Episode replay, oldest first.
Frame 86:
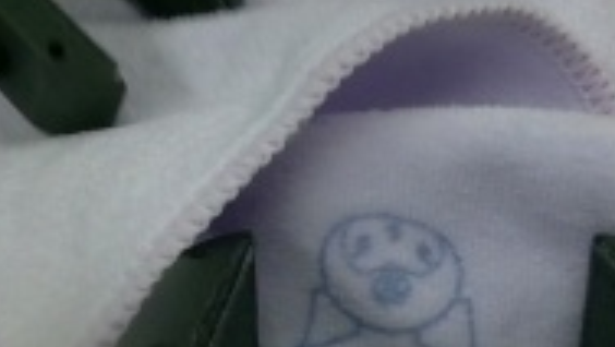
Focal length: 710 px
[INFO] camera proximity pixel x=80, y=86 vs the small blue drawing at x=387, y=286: the small blue drawing at x=387, y=286
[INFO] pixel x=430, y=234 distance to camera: 93 millimeters
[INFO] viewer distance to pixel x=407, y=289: 92 millimeters
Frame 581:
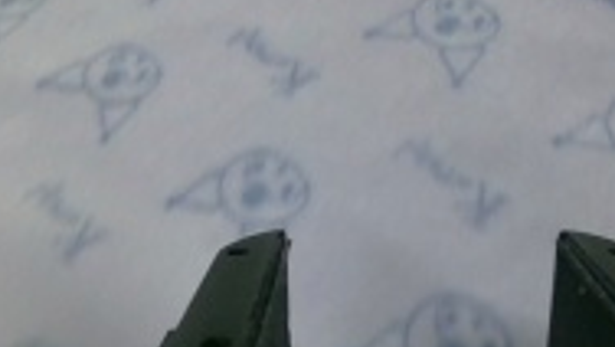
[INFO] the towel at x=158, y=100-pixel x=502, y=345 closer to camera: pixel x=502, y=345
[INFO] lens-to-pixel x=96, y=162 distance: 168 millimeters
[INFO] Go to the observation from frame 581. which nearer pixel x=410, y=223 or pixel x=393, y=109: pixel x=410, y=223
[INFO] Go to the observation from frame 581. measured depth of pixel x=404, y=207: 139 millimeters
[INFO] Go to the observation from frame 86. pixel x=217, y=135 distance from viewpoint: 101 millimeters
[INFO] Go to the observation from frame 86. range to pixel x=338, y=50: 101 millimeters
